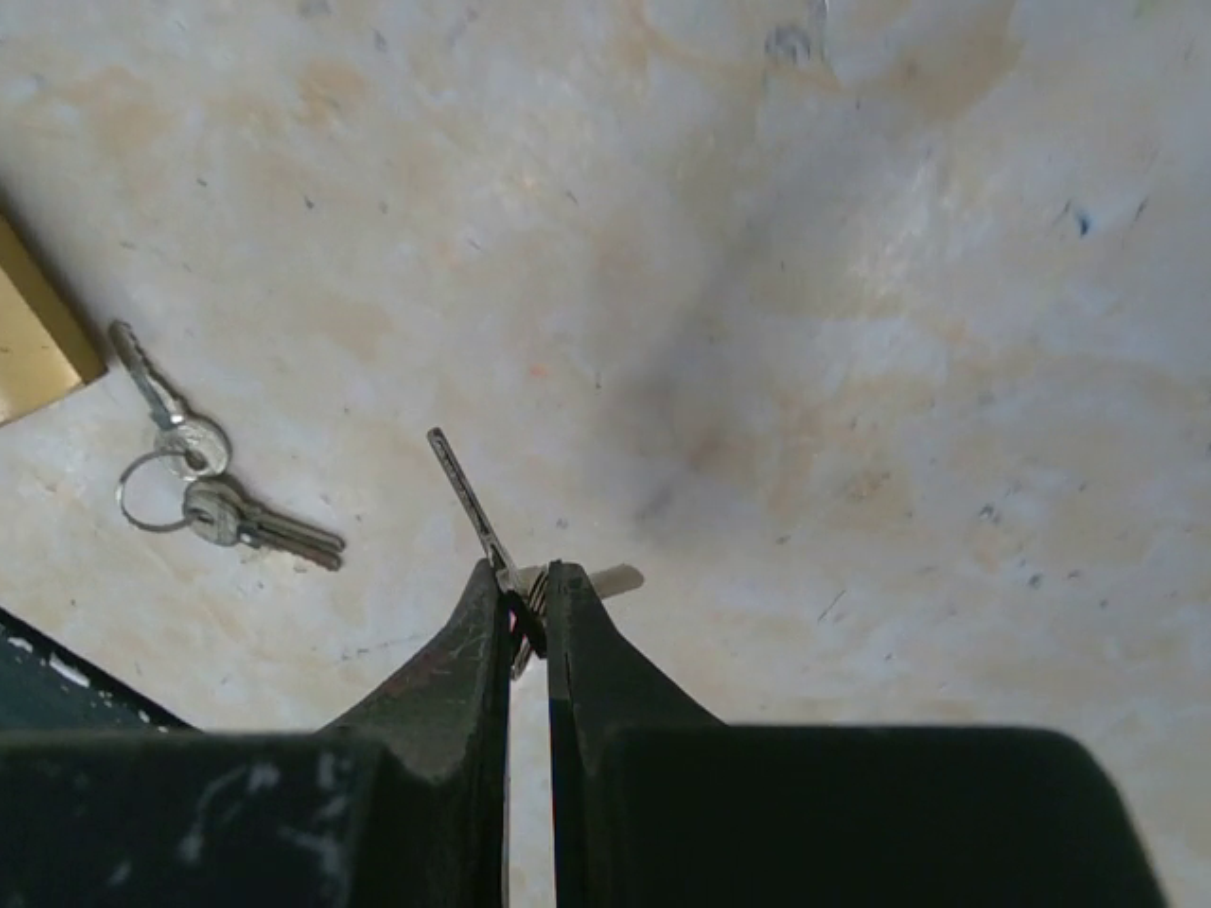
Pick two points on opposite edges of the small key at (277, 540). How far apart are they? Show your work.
True size ≈ 4.4 cm
Edges: (185, 495), (336, 569)
Apparent size = √((336 − 185)² + (569 − 495)²) = 168 px
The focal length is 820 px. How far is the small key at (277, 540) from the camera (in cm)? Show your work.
Depth = focal length × true size ÷ apparent size = 820 × 4.4 ÷ 168 = 21.5 cm
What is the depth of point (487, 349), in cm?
17.8
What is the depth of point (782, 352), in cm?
16.4
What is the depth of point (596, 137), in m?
0.151
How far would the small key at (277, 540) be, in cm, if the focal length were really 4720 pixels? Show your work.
Depth = focal length × true size ÷ apparent size = 4720 × 4.4 ÷ 168 = 123.6 cm
